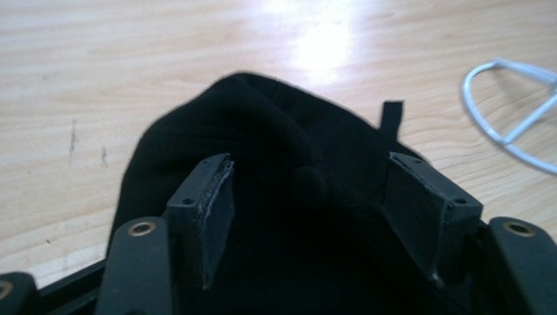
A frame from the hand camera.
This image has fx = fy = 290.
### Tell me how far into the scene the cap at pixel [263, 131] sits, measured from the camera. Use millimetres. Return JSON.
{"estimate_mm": 112}

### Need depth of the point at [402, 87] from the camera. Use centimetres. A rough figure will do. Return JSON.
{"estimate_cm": 27}

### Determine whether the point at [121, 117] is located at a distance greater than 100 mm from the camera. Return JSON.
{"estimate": true}

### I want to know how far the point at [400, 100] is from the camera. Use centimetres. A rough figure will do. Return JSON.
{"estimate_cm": 26}

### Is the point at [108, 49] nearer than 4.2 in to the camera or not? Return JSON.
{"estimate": false}

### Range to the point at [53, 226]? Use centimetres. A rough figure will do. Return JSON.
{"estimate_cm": 17}

